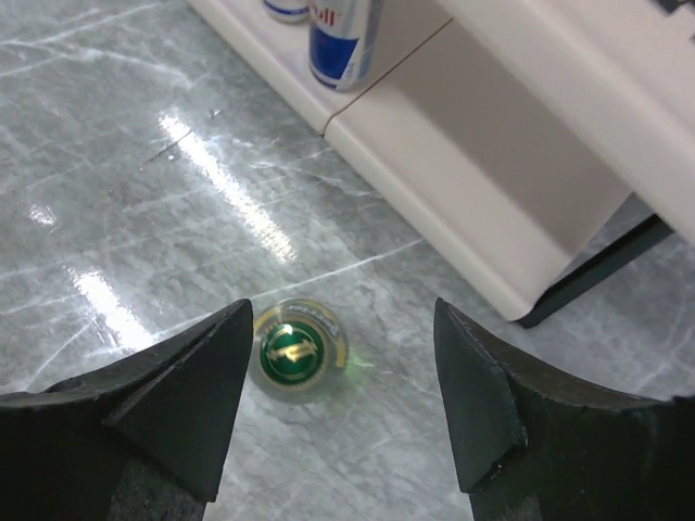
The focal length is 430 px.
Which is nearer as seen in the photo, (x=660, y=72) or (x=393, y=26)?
(x=660, y=72)

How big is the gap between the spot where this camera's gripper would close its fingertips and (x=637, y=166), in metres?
0.128

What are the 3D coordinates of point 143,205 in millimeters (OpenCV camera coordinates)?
(-176, -44, 354)

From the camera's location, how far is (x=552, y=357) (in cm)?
37.0

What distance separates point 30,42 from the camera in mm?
370

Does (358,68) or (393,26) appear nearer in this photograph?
(358,68)

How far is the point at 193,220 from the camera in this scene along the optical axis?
356 millimetres

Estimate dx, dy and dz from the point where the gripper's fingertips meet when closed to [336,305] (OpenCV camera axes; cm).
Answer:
(-1.1, 2.1, 20.7)

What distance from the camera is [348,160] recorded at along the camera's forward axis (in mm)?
373

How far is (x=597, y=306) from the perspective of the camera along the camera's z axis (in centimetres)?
38.4

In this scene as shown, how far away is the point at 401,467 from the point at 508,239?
205 millimetres

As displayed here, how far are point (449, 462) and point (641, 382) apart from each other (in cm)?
19.0

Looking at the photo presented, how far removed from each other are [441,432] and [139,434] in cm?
31.3

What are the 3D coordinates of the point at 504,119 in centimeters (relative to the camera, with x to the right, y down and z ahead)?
(13.4, -12.4, 38.3)

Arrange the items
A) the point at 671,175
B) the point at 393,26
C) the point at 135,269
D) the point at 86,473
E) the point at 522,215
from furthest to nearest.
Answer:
the point at 393,26 → the point at 522,215 → the point at 135,269 → the point at 671,175 → the point at 86,473

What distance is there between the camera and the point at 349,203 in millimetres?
375

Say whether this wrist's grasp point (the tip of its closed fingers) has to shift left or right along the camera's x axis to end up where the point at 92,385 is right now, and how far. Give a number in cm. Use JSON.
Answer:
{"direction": "left", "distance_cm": 4.2}

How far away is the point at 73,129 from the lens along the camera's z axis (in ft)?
1.179

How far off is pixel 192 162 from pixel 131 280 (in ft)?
0.364

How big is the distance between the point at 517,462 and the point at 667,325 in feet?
1.347

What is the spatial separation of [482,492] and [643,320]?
37.9cm

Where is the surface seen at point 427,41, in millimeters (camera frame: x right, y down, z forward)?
(66, -199, 390)

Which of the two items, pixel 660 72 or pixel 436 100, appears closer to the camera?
pixel 660 72

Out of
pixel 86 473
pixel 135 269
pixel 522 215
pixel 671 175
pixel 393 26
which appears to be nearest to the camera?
pixel 86 473

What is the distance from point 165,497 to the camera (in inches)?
3.30

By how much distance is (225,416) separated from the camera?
120 millimetres

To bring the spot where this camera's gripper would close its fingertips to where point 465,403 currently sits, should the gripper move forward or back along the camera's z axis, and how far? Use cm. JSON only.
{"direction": "back", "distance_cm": 4.6}
